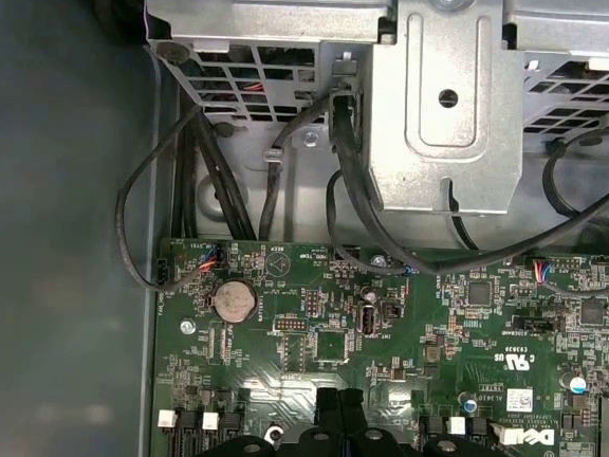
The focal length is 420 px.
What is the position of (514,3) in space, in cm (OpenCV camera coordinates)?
(6.7, -7.2, 13.3)

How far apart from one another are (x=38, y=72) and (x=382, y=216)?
16.0 centimetres

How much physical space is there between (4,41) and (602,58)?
0.587 feet

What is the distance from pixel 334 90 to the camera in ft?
0.549

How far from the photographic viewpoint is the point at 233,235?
0.224 metres

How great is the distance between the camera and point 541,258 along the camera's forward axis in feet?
0.631

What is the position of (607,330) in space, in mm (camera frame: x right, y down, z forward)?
(154, 52, 205)

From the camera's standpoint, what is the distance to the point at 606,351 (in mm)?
204

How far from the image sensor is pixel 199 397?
0.208 metres

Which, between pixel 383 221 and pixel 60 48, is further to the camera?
pixel 383 221

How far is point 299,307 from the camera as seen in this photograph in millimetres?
210

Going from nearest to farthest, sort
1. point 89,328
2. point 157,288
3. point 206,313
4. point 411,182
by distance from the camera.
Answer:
point 411,182, point 89,328, point 157,288, point 206,313

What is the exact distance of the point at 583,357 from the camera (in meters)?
0.205

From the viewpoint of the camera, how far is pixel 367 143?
0.446 feet

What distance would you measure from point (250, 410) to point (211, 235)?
0.094m

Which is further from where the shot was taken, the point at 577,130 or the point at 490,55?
the point at 577,130

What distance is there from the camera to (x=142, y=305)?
202mm

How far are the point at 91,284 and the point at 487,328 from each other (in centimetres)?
18.2

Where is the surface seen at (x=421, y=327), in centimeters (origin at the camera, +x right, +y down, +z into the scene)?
(5.9, 5.0, 20.8)

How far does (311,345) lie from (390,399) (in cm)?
4.8

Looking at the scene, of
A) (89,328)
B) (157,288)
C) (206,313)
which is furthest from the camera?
(206,313)

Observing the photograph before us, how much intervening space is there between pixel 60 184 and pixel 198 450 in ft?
0.449

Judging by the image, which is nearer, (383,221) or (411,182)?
(411,182)
